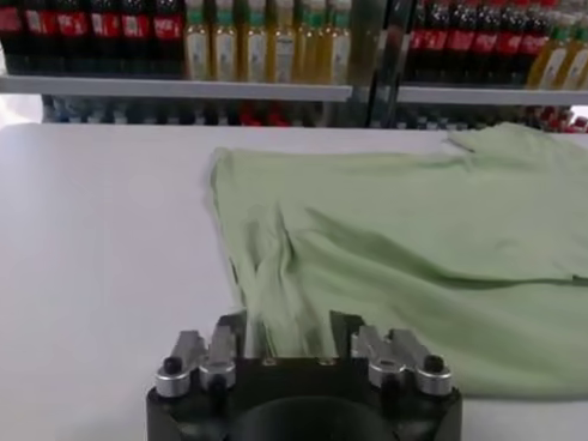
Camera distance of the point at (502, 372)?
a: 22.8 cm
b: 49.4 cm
a: 22.8 cm
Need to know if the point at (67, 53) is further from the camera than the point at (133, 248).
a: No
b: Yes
b: Yes
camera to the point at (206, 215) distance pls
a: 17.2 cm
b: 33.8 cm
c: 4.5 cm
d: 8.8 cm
b: 33.8 cm
